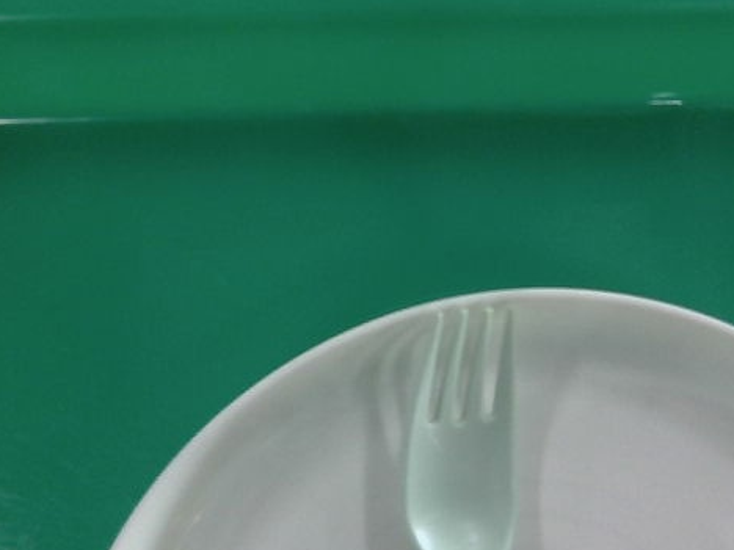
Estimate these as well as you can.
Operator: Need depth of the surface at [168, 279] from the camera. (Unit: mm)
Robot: Roughly 159 mm.
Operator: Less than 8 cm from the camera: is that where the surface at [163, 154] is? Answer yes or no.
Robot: No.
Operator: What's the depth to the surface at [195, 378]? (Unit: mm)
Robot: Roughly 158 mm.
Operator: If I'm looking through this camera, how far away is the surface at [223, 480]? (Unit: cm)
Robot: Roughly 14.2 cm.
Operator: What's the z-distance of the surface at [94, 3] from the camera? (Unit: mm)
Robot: Roughly 128 mm.
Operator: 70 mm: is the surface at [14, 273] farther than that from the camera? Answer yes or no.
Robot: Yes.
